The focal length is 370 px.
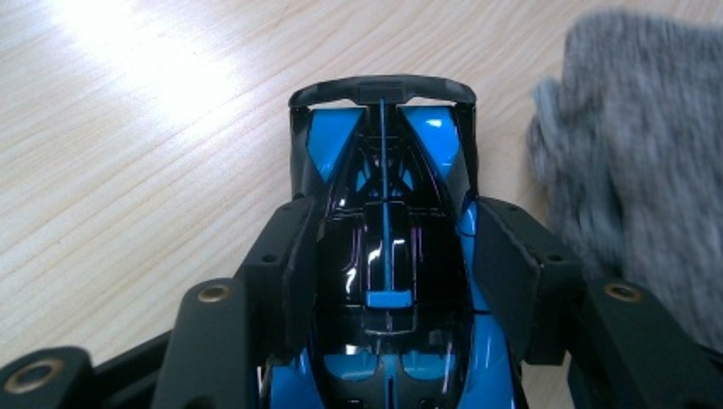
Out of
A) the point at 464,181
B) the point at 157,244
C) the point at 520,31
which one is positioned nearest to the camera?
the point at 464,181

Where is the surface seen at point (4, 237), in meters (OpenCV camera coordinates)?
(-0.142, 0.013, 0.146)

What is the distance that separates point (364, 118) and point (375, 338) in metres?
0.071

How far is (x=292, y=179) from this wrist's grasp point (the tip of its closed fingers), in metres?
0.035

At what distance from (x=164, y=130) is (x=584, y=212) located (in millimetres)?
176

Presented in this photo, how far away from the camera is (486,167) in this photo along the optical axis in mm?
159

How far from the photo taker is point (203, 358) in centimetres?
5.2

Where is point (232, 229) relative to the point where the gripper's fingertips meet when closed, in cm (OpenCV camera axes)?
(-6.0, 0.2, 3.2)

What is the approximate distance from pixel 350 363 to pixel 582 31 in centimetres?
13.6

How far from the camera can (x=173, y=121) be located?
0.179 meters

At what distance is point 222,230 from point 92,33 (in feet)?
0.577

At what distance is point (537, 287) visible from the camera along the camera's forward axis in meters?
0.067

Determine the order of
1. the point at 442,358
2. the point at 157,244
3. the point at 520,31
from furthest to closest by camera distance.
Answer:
the point at 520,31
the point at 157,244
the point at 442,358

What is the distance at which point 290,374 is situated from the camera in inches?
3.17

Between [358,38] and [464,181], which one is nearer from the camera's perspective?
[464,181]

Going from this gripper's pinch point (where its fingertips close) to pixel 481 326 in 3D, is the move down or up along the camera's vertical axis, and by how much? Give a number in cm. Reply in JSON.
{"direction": "down", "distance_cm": 2.1}

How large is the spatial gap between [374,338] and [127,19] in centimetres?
25.6

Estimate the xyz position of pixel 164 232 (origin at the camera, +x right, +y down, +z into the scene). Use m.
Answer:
(-0.078, 0.011, 0.145)

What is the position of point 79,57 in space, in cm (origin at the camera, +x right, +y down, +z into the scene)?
(-16.2, -8.5, 21.0)

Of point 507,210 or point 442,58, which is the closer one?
point 507,210

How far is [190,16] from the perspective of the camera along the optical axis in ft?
0.755

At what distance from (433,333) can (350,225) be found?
3.2cm

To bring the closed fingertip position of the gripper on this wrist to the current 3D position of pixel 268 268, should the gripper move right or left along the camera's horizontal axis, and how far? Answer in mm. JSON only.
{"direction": "left", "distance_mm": 27}

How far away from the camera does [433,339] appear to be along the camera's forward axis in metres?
0.083

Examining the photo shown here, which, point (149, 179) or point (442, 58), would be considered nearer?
point (149, 179)

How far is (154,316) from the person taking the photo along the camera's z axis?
0.418 ft

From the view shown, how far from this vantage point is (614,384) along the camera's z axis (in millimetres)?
52
